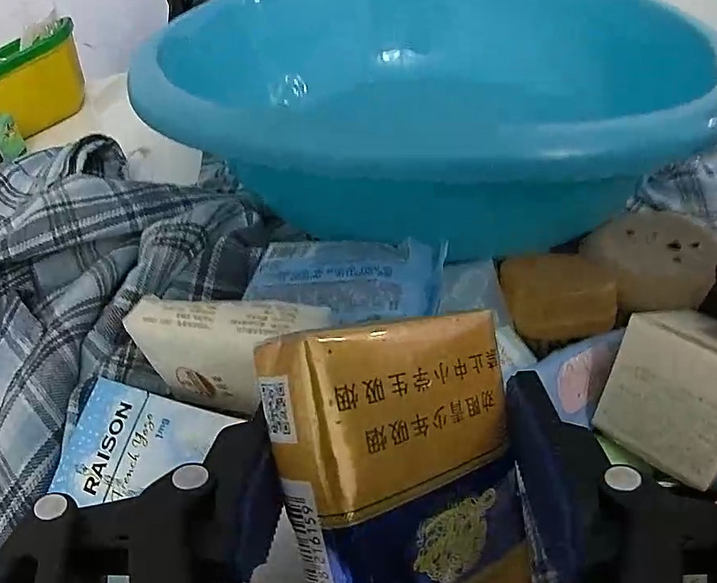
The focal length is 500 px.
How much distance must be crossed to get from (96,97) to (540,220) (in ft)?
1.618

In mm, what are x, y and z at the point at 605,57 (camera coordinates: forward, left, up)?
(294, -174, 165)

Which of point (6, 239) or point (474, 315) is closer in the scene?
point (474, 315)

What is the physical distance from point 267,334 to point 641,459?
0.132 metres

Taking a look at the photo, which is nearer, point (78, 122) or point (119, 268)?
point (119, 268)

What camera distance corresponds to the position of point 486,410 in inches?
4.04

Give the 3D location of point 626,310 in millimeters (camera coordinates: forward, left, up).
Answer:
(189, -113, -10)

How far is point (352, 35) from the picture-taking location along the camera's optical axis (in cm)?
36.0

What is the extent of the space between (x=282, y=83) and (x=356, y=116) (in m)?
0.060

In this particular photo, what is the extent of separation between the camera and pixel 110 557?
69 mm

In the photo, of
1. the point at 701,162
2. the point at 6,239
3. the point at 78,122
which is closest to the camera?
the point at 6,239

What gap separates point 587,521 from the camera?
0.068 meters

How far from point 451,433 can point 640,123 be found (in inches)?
4.64

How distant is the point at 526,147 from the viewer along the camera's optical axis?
0.437 feet

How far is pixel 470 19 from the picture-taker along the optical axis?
0.355 metres

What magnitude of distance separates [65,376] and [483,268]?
19.2 centimetres

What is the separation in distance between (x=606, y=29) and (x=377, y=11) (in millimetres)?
183

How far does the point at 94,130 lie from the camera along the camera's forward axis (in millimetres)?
410

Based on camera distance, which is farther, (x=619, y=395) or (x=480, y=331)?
(x=619, y=395)

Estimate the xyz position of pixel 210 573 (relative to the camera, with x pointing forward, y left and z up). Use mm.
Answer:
(69, 25, -46)

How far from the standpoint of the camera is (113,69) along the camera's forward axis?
1.187m

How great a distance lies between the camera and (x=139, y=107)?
18.9 centimetres

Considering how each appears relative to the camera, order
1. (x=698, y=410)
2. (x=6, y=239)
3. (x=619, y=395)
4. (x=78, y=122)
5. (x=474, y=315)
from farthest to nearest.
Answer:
(x=78, y=122) → (x=6, y=239) → (x=619, y=395) → (x=698, y=410) → (x=474, y=315)
